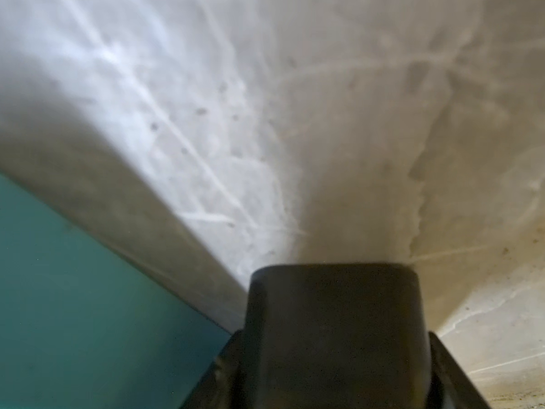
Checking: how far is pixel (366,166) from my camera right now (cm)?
The depth is 4.8 cm.

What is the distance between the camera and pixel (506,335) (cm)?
Somewhere near 11.9 cm.

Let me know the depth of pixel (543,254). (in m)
About 0.067 m.

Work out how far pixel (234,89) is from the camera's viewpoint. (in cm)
4.2 cm or so.

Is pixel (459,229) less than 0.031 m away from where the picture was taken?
No.

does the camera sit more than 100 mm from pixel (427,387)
No.

